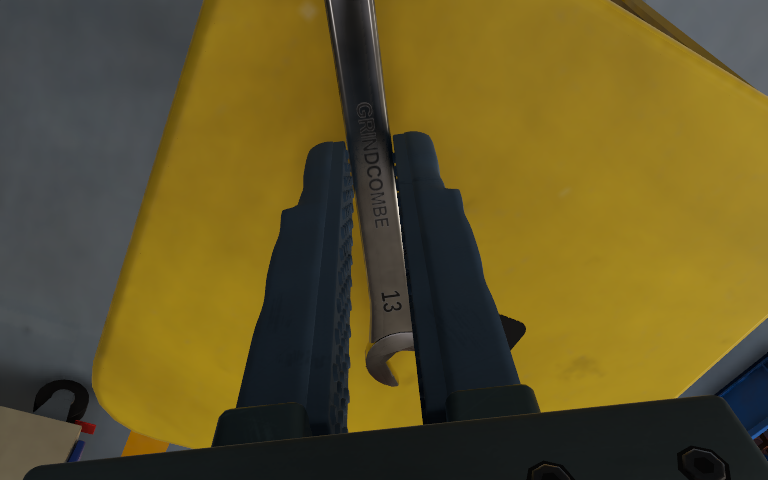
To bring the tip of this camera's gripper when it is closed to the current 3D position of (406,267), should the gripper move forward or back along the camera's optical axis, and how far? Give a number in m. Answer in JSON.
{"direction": "back", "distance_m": 0.053}

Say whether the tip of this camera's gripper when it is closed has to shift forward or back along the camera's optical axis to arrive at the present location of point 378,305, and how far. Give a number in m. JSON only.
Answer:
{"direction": "forward", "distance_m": 0.027}

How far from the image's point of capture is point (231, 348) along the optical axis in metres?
0.250

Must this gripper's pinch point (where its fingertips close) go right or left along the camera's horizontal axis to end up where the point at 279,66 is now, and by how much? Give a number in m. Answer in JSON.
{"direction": "left", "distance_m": 0.031}

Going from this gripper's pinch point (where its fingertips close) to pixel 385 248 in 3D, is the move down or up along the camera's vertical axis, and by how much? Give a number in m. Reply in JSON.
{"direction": "down", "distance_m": 0.026}

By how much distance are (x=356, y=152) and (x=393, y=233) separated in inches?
1.21

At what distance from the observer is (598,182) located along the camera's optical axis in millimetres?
211

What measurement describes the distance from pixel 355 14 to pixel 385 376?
0.434 feet

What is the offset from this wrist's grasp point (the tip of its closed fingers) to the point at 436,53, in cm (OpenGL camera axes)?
(2.1, 3.8, -1.5)

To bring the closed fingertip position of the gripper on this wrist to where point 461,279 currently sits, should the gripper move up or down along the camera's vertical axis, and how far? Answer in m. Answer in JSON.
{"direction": "down", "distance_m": 0.030}

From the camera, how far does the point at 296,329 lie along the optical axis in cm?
9.4

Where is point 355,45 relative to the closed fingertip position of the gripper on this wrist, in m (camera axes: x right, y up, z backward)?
(-0.004, 0.027, 0.023)

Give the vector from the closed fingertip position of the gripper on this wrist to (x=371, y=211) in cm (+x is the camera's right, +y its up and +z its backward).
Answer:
(0.0, -1.4, -0.6)

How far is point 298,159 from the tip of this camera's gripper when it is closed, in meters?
0.044

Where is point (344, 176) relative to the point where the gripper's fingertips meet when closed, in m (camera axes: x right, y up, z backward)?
(-0.007, -0.007, 0.022)

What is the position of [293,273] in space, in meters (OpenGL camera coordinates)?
(-0.018, -0.007, -0.108)

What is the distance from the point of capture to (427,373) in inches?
3.29

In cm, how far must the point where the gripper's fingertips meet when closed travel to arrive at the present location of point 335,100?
3.5

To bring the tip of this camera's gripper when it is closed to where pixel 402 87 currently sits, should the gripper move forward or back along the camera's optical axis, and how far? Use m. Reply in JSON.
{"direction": "forward", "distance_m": 0.021}
